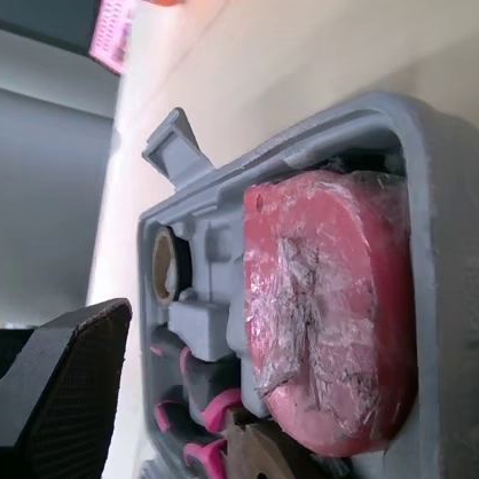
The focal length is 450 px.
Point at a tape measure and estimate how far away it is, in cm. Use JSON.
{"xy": [323, 311], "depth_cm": 7.9}
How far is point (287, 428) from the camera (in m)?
0.095
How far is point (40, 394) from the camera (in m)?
0.062
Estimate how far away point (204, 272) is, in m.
0.165
